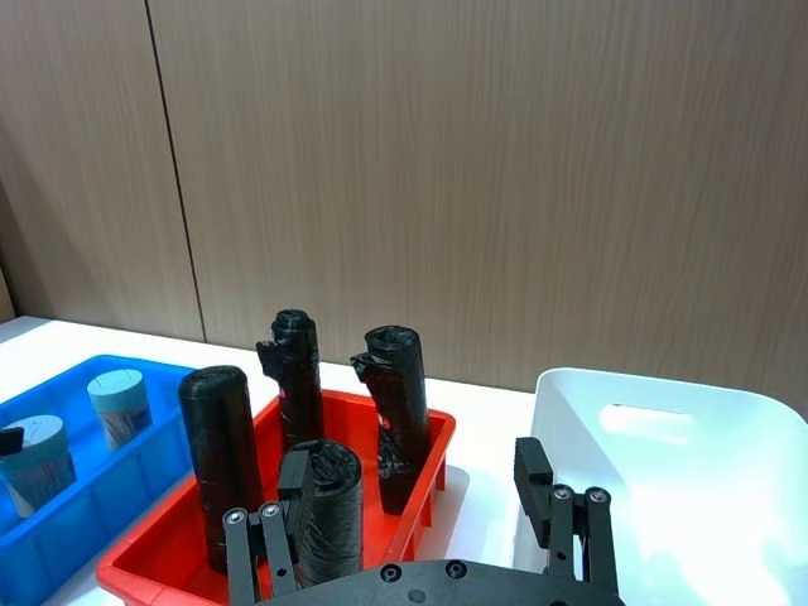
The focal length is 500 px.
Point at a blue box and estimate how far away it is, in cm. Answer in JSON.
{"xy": [46, 546], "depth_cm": 34.9}
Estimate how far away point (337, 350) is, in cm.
69.4
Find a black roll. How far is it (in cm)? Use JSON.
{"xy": [215, 394], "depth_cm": 32.6}
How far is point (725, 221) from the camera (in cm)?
49.8
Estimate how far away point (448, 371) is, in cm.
65.5
